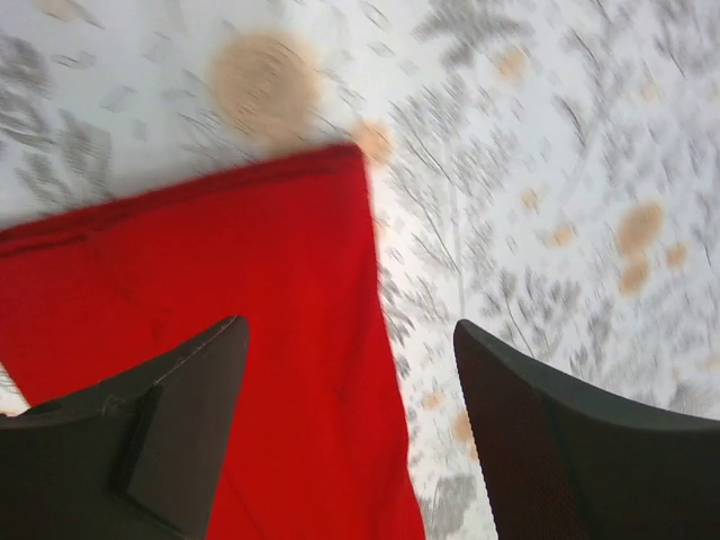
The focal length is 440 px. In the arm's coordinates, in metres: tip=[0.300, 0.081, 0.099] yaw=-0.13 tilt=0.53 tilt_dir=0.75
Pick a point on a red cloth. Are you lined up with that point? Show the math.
Red cloth: at (110, 284)
Spot straight below the gripper: (292, 239)
Error right in the image ≈ -0.084 m
Error up in the image ≈ -0.012 m
Image right, in the arm's axes = (cos(yaw), sin(yaw)) = (cos(-0.13), sin(-0.13)) = (0.992, -0.130)
Image up, in the arm's axes = (-sin(yaw), cos(yaw)) = (0.130, 0.992)
Move = error right × image right + error up × image up = -0.084 × (0.992, -0.130) + (-0.012) × (0.130, 0.992) = (-0.085, -0.001) m
Goal = tip + move = (0.300, 0.081) + (-0.085, -0.001) = (0.215, 0.080) m
Distance to move = √((-0.085)² + (-0.001)²) = 0.085 m
Lined up (within 0.02 m)? 0.085 ≥ 0.02, so no
